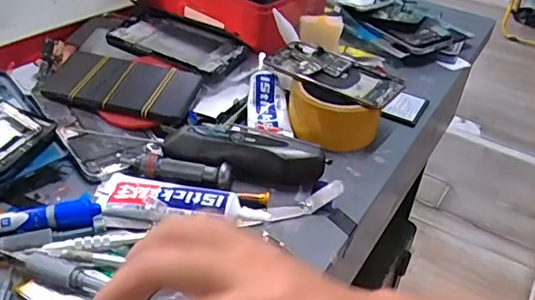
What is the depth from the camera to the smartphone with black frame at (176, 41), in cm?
59.2
